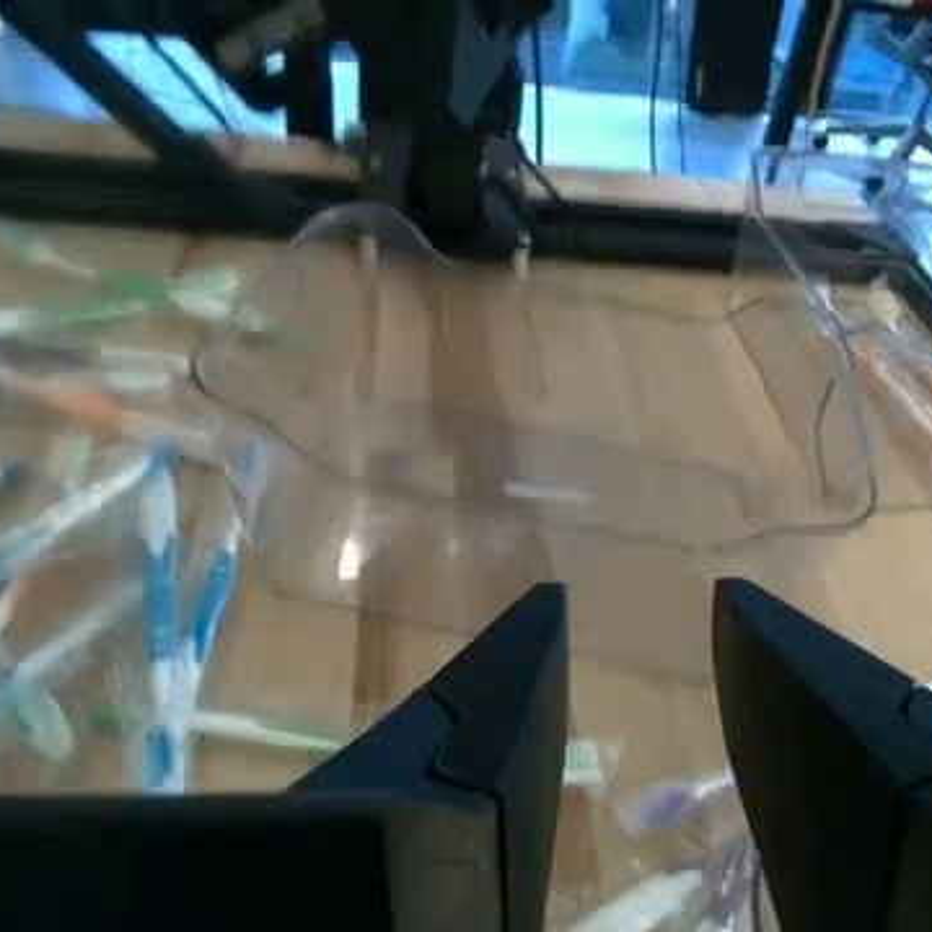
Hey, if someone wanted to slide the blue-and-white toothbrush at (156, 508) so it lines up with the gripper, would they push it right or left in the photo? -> right
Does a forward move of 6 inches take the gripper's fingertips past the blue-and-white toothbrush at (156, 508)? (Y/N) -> N
